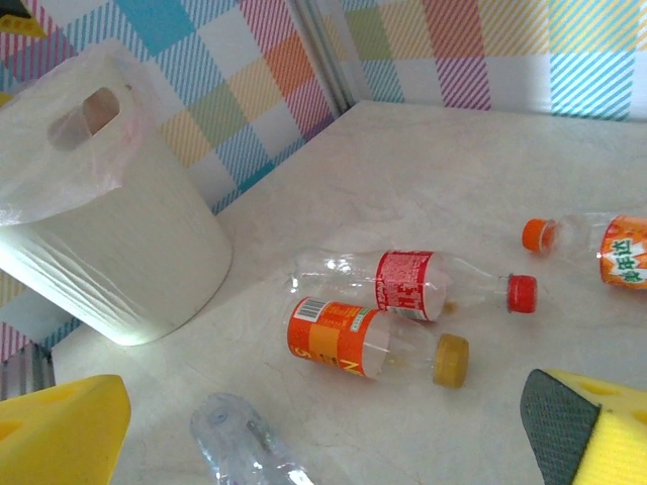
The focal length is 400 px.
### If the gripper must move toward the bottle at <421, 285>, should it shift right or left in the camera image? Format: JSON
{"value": "right"}

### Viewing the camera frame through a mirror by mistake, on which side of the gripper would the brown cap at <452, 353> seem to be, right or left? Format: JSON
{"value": "left"}

